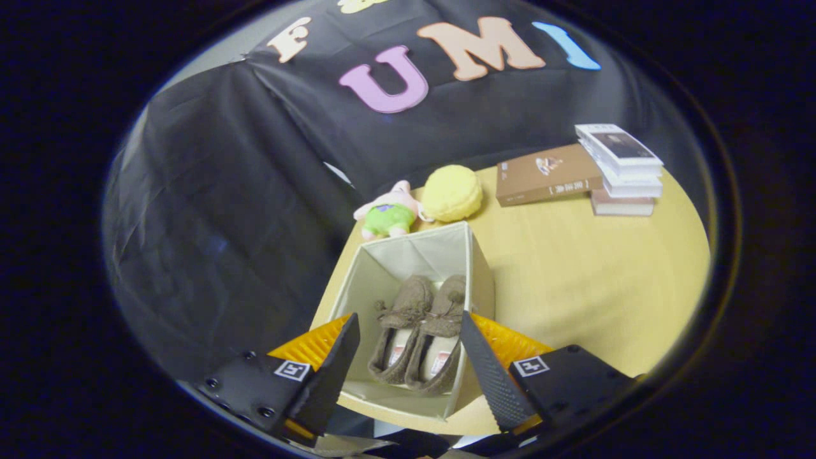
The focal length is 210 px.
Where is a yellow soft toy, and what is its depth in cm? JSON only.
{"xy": [451, 195], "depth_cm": 48.1}
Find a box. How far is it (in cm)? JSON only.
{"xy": [556, 173], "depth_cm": 39.2}
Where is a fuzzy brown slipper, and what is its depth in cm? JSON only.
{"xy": [400, 319], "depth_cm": 31.6}
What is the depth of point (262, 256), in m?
0.535
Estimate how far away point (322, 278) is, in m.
0.709
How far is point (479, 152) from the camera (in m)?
0.749
